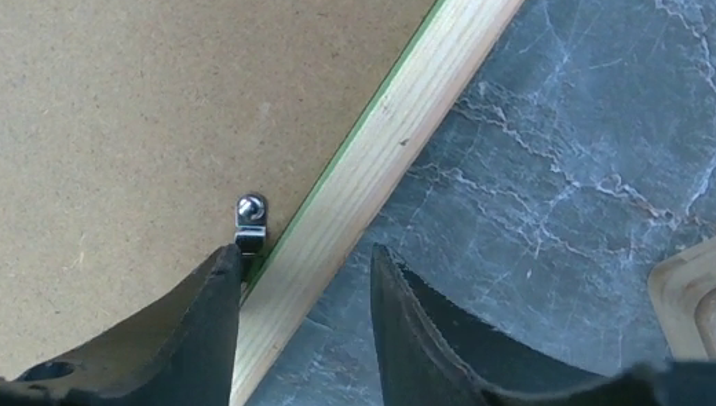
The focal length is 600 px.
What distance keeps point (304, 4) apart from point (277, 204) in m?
0.050

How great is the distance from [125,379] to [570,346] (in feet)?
0.476

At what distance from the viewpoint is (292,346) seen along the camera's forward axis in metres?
0.172

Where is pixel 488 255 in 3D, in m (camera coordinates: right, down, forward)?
(0.036, 0.015, 0.171)

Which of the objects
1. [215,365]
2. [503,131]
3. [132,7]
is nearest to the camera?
[215,365]

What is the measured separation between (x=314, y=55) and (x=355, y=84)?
1.2cm

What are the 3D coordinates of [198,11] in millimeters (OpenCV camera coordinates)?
(-38, -46, 138)

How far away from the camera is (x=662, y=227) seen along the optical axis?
0.570ft

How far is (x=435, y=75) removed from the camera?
133mm

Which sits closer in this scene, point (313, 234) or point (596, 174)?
point (313, 234)

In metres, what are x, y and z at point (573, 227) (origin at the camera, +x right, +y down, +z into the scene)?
(0.060, 0.007, 0.171)

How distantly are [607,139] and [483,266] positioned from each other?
4.8cm

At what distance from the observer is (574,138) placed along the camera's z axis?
165mm

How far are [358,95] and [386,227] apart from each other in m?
0.039

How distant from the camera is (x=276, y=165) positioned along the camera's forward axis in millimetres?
150

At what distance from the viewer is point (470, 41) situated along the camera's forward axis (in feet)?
0.435

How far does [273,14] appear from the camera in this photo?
0.462 feet

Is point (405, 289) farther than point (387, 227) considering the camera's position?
No

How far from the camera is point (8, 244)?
146mm

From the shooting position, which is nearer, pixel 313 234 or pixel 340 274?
pixel 313 234

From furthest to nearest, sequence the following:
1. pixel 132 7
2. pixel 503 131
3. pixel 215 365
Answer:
pixel 503 131 → pixel 132 7 → pixel 215 365

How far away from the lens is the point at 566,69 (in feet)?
0.527

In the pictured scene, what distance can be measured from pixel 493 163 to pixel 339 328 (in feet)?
0.208
